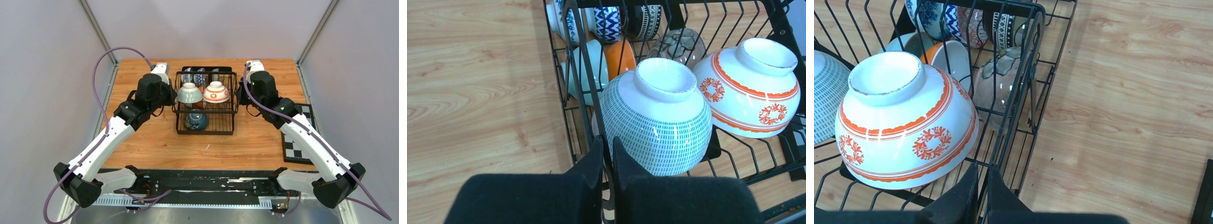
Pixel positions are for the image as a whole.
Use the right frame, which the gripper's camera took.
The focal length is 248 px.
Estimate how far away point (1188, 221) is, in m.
0.363
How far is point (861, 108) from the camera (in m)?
0.162
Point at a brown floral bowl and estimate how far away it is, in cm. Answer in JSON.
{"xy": [1004, 80], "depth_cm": 31.1}
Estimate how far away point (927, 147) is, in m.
0.167
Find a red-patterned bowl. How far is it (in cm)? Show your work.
Location: (906, 120)
Endpoints: (840, 104), (973, 145)
Apparent size = sqrt((973 - 840)^2 + (145 - 104)^2) = 139 px
Real size: about 9.9 cm
Distance from the camera = focal length * real size / apparent size = 248 * 9.9 / 139 = 17.7 cm
